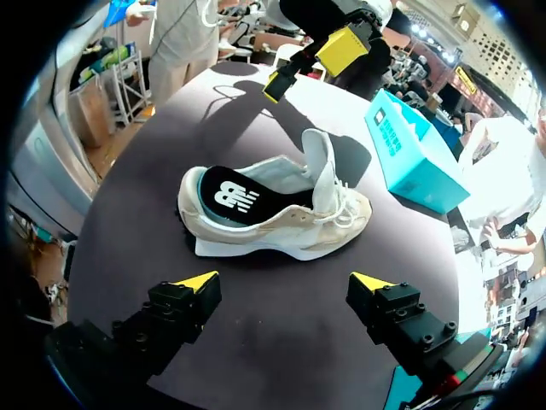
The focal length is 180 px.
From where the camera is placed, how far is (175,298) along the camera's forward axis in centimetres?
5.9

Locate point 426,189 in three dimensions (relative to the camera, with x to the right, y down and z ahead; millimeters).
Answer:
(369, -54, 357)

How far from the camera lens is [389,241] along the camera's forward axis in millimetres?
325

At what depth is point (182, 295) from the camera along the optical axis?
63mm

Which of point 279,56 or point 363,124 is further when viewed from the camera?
point 279,56

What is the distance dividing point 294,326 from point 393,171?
40.5cm

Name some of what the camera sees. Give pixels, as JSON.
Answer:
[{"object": "tongue", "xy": [322, 166]}]

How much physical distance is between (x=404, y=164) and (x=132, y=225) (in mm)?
560

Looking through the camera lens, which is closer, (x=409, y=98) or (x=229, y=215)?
(x=229, y=215)

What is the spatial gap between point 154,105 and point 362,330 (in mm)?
1163

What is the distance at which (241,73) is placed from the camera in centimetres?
53.7

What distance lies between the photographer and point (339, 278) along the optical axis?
0.27 meters

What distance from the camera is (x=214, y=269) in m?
0.23

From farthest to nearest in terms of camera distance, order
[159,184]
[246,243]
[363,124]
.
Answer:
[363,124], [159,184], [246,243]

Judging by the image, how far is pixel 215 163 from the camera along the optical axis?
307 millimetres

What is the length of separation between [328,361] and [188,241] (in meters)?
0.28

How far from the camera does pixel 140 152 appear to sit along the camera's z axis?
0.28 meters

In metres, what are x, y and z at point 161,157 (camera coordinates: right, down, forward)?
(-0.244, -0.104, 0.284)
